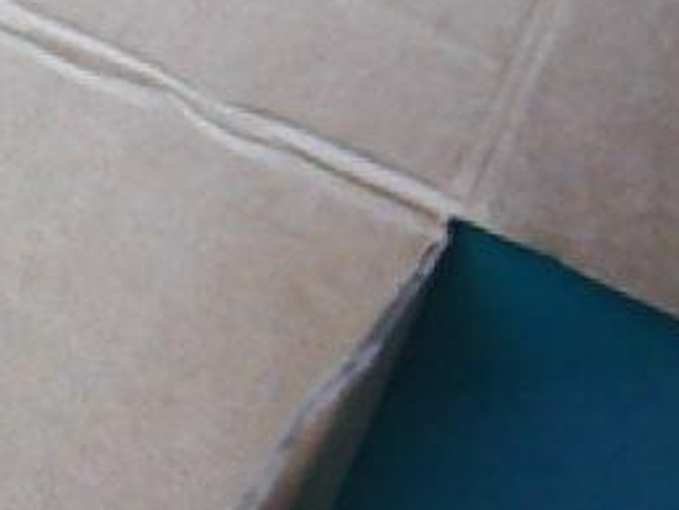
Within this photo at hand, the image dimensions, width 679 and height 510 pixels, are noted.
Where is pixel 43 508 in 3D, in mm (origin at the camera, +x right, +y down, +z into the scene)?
(-43, 38, 187)

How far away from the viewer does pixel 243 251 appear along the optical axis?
0.159 m

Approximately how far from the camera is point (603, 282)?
14.5cm

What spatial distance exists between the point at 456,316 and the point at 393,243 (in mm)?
11

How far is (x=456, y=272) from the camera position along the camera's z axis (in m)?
0.150

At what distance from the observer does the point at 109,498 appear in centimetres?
18.1

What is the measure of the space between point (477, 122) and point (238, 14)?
0.096ft

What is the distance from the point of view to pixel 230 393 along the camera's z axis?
16.7 cm

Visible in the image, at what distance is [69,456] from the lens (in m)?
0.181

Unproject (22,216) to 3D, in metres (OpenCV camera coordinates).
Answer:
(-0.042, -0.005, 0.169)

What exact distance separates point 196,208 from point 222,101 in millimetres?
15

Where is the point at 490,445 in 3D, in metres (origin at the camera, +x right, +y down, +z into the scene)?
(0.018, 0.023, 0.157)

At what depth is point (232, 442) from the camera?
170mm

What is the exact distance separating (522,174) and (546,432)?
0.031 metres

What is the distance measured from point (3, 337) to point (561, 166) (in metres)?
0.081

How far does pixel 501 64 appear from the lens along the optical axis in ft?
0.458

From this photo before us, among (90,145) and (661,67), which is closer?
(661,67)

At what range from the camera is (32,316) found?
0.174m

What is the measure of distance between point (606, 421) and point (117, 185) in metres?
0.064
